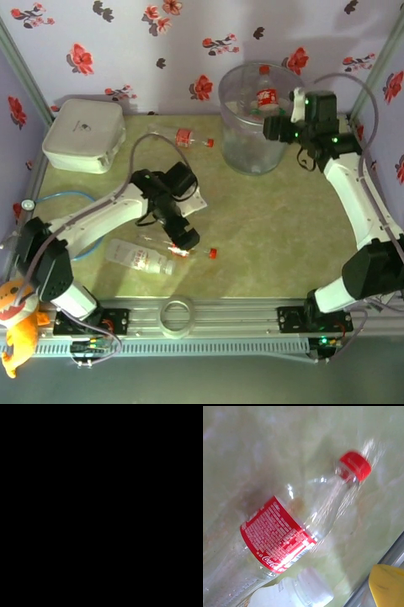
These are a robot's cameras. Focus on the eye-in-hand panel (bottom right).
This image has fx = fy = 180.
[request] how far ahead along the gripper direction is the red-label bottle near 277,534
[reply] About 4.8 cm
